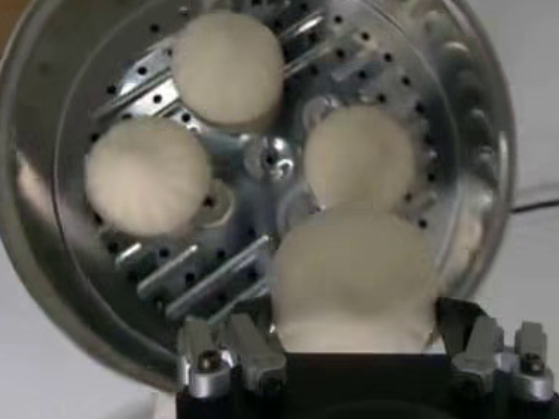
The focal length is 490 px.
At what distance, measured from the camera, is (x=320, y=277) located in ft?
0.743

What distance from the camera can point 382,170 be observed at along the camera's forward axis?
0.976ft

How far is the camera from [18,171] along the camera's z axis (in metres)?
0.287

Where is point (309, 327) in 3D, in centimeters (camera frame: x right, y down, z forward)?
(1.4, 5.4, 22.4)

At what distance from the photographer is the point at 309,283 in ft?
0.745

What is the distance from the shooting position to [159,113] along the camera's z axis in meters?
0.348

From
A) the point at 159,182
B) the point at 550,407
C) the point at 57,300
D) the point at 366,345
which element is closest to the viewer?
the point at 550,407

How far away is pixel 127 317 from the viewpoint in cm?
32.7

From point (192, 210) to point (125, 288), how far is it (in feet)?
0.234

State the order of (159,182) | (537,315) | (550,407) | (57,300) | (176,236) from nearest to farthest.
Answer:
1. (550,407)
2. (57,300)
3. (159,182)
4. (176,236)
5. (537,315)

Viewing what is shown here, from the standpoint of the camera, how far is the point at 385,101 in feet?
1.153

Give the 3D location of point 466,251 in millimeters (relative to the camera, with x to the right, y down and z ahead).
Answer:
(112, 26, 283)

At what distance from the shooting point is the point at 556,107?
20.40 inches

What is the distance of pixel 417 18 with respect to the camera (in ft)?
1.047

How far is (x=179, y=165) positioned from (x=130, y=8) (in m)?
0.131

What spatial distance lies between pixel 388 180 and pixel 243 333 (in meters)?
0.163

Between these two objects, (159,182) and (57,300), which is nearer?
(57,300)

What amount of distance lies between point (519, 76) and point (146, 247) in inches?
17.42

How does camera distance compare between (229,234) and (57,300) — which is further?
(229,234)

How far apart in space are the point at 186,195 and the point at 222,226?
0.143 ft

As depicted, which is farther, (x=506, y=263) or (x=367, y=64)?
(x=506, y=263)

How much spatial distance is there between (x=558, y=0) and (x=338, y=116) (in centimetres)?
41.6

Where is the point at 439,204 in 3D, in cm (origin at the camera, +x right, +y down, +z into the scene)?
(11.4, -0.4, 33.7)
